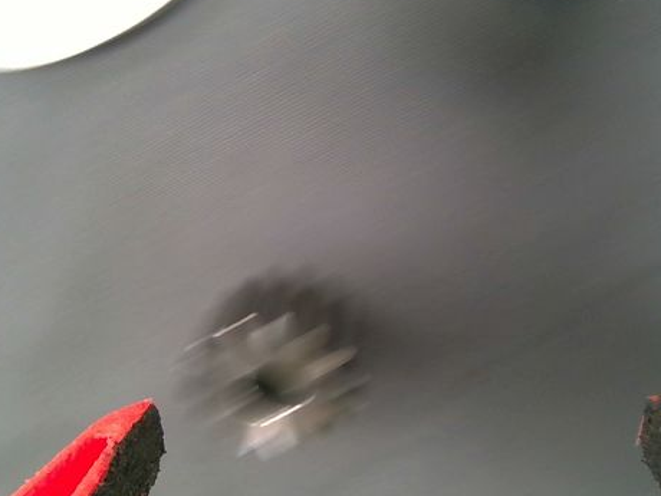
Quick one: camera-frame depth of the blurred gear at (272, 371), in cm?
13.2 centimetres

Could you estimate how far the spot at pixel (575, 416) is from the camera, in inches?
6.1 inches

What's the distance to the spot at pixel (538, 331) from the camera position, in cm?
14.4 centimetres

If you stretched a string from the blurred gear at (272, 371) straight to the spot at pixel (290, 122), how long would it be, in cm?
5.8 centimetres

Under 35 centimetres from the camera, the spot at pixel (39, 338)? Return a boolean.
true

